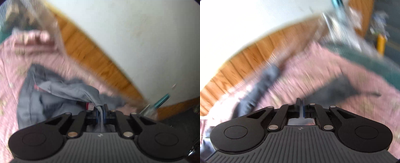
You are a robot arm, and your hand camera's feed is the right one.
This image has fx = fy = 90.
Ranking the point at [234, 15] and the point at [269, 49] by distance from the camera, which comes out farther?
the point at [269, 49]
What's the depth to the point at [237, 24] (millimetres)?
335 millimetres
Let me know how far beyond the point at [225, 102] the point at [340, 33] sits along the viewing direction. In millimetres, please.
122 millimetres
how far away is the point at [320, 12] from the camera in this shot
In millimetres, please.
498 millimetres
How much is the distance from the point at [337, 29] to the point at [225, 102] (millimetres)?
883 millimetres
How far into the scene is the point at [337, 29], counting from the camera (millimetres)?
551 millimetres
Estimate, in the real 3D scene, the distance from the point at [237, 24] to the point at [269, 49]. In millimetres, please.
244 millimetres
